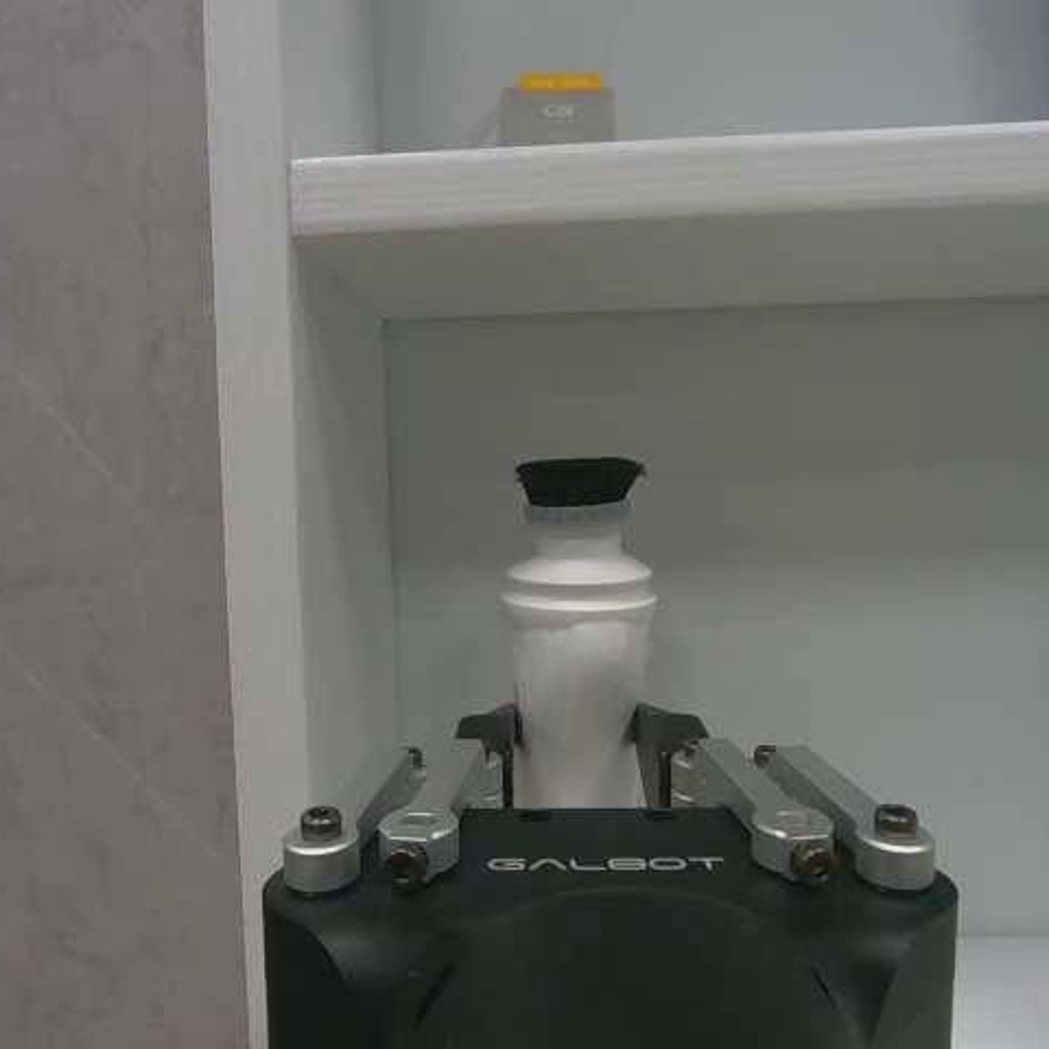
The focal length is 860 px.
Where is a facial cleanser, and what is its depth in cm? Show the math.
Location: (575, 658)
Edges: (514, 632), (650, 632)
Span in pixels = 650 - 514 = 136 px
Actual span ≈ 3.4 cm
Distance = focal length · actual span / span in pixels = 860 · 3.4 / 136 = 21.5 cm
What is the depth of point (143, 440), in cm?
29.8
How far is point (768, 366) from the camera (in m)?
0.28
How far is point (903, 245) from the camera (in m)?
0.21
